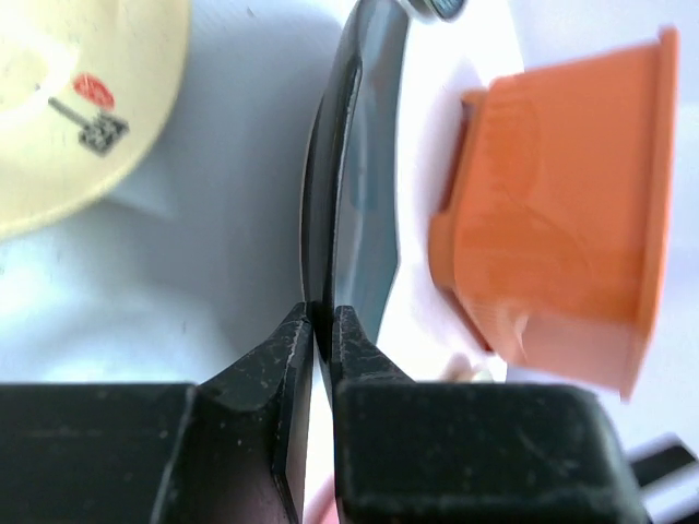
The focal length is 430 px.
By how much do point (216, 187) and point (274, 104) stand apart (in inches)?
2.17

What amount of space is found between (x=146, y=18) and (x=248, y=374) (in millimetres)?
123

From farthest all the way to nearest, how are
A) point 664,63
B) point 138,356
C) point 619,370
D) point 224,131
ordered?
point 619,370 > point 664,63 > point 224,131 > point 138,356

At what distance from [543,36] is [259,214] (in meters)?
0.660

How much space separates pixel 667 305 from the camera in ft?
2.208

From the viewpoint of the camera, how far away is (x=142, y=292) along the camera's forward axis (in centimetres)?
15.5

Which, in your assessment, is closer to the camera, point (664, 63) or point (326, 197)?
point (326, 197)

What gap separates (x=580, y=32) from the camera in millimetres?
629

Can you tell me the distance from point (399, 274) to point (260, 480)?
0.280m

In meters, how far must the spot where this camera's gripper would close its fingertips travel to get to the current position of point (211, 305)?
0.060

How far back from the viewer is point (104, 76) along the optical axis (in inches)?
5.12

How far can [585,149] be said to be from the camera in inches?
12.58

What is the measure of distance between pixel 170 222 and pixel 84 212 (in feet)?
0.104

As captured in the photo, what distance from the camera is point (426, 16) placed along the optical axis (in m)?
0.344

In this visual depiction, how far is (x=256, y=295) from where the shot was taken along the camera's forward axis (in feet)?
0.672

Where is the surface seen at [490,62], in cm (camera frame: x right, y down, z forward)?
(17.7, -24.1, 50.4)

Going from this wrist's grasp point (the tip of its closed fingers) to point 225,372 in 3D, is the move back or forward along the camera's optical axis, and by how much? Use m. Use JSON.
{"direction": "back", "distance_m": 0.062}

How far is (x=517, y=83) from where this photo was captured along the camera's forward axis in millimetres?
390

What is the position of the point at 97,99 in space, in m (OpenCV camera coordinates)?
(-0.074, -0.050, 0.128)

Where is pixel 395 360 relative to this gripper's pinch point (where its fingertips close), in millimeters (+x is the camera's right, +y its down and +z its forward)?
(49, 59, 195)

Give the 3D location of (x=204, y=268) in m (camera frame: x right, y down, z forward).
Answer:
(-0.057, 0.001, 0.178)

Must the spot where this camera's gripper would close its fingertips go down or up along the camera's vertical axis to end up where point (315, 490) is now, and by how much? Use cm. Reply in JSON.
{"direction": "down", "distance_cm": 11.9}

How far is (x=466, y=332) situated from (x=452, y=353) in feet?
0.164

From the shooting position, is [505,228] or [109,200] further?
[505,228]

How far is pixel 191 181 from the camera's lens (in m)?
0.168

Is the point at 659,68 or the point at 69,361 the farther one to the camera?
the point at 659,68

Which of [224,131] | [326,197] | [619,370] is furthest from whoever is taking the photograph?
[619,370]
